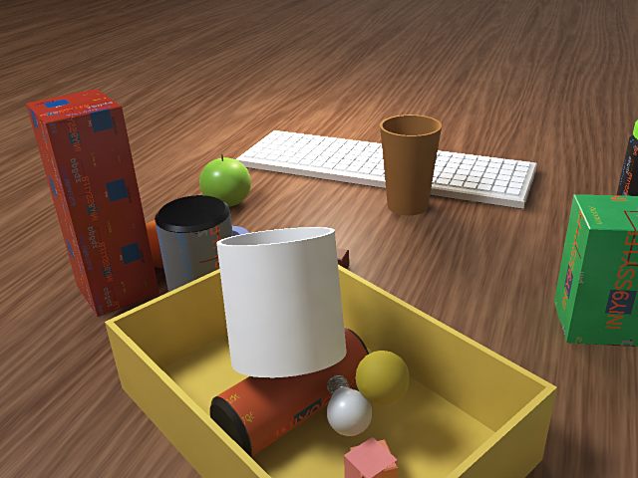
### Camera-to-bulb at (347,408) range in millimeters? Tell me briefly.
Depth: 460 mm.

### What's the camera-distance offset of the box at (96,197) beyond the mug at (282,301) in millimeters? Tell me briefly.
by 166 mm

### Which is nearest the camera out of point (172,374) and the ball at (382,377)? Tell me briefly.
That's the ball at (382,377).

